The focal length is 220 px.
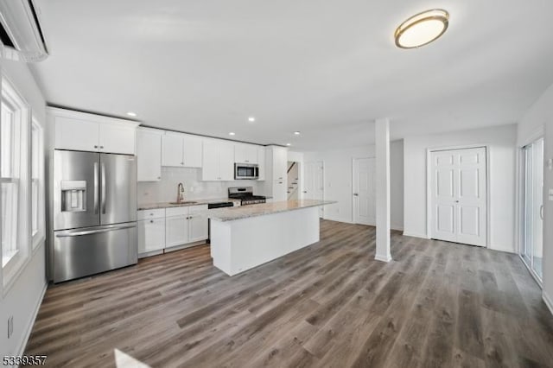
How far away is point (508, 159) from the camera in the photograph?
4.08 meters

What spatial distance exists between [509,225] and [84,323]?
6.55 metres

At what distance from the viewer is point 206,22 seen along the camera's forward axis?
4.62 ft

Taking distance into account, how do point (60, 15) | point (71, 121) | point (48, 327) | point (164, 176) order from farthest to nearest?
point (164, 176) > point (71, 121) > point (48, 327) > point (60, 15)

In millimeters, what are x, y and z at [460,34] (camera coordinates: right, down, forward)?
(1278, -1033, 1501)

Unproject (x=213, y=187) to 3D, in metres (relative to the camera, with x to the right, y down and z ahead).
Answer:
(-1.56, 0.10, 5.39)

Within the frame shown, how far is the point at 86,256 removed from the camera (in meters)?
3.01

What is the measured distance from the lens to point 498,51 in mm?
1708

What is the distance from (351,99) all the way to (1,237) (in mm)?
3316

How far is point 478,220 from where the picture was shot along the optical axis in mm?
4383

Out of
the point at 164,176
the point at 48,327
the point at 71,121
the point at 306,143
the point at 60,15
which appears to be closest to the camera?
the point at 60,15

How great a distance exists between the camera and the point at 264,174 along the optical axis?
621cm

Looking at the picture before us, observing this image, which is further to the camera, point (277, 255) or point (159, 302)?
point (277, 255)

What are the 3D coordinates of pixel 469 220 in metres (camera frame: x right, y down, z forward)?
(3.99, 0.76, 4.47)

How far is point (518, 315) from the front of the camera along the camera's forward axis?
217 centimetres

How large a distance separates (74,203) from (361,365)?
3.80 metres

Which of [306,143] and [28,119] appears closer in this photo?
[28,119]

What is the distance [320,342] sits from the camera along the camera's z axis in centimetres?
182

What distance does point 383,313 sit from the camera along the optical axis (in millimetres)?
2225

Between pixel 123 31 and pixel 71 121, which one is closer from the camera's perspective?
pixel 123 31

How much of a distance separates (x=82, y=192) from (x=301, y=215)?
3.44m

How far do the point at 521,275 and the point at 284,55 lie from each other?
4.33m

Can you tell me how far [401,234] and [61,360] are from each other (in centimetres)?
595
